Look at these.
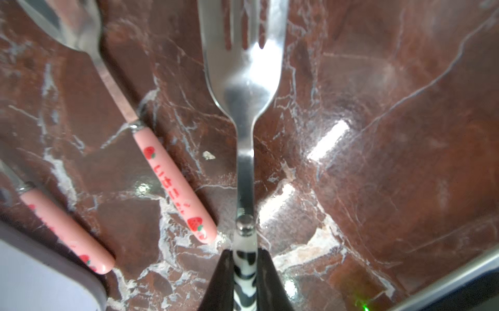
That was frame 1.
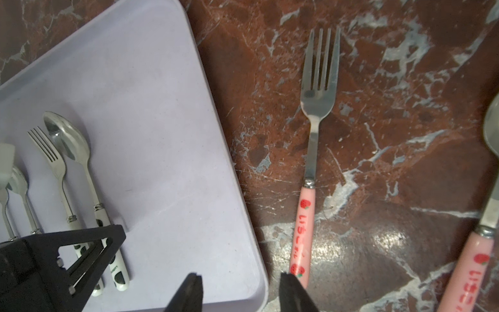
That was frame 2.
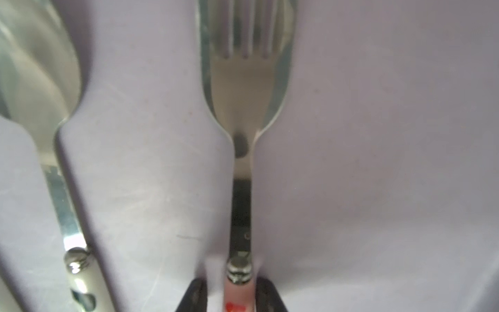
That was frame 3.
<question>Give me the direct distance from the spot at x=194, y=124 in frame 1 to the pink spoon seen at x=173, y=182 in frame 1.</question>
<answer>It comes to 3.6 centimeters.</answer>
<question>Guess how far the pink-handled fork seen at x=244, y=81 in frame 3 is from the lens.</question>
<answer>Roughly 6.2 centimeters from the viewpoint.</answer>
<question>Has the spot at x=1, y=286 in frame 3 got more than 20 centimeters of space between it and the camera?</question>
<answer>Nope.</answer>
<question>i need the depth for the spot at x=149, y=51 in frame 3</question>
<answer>5.9 centimeters or so.</answer>
